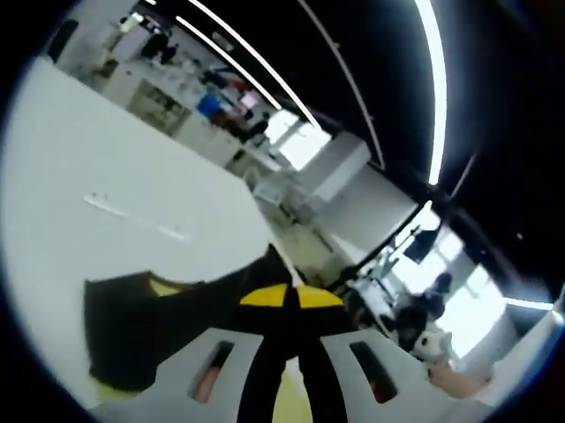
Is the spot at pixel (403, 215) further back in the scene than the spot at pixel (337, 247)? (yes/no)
Yes.
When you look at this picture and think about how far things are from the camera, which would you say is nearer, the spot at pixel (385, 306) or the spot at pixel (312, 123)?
The spot at pixel (385, 306).
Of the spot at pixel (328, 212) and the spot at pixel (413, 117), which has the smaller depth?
The spot at pixel (413, 117).
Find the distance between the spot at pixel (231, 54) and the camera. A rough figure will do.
Around 436 cm.
